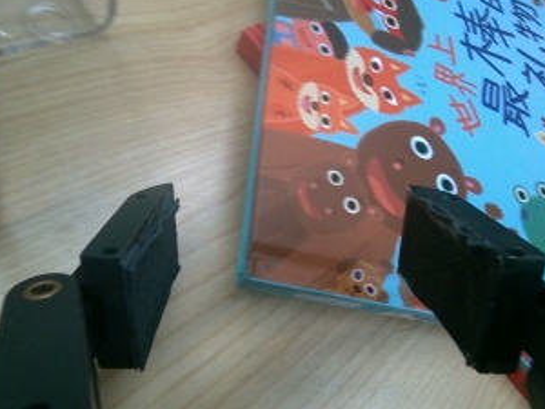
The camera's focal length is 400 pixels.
1. Now determine: the picture book @ (447,108) or point (184,239), which is farther from the camera?
The picture book @ (447,108)
2. what is distance of point (355,22) to the camera
Measure in inches.
Around 6.6in
3. Range to point (158,331)? Measure in inches.
Around 4.2in
4. Is the distance from the camera to point (226,400) greater than the distance to point (369,149)? Reply YES or NO.
NO
5. Distance of point (198,153) from the lens? Measure in inches.
Around 5.2in
6. So how far is the picture book @ (447,108) from point (158,331)? Measure in inches.
Around 5.7in
